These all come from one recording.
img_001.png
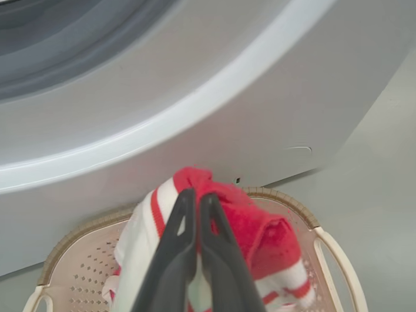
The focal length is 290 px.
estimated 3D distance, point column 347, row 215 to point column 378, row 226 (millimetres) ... 53
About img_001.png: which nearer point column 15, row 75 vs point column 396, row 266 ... point column 15, row 75
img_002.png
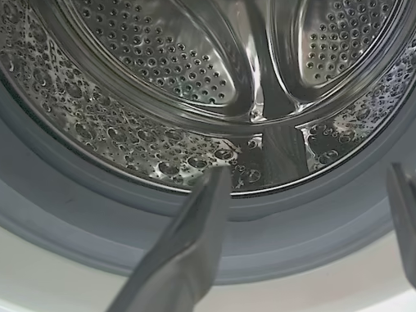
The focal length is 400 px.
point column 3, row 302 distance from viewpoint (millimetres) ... 308
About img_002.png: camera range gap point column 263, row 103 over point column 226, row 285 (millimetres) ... 261
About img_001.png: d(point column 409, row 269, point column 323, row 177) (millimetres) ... 191
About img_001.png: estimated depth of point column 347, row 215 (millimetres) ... 475
